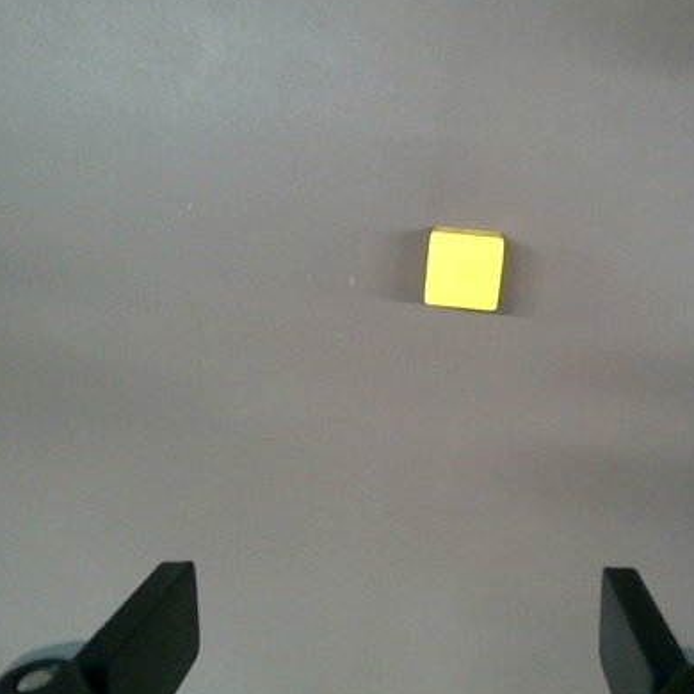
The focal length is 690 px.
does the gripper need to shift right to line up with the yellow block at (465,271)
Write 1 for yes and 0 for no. 1
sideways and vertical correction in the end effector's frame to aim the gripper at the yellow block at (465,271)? Right 2.3 centimeters and up 6.6 centimeters.
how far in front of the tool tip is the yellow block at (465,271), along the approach About 30.6 centimeters.
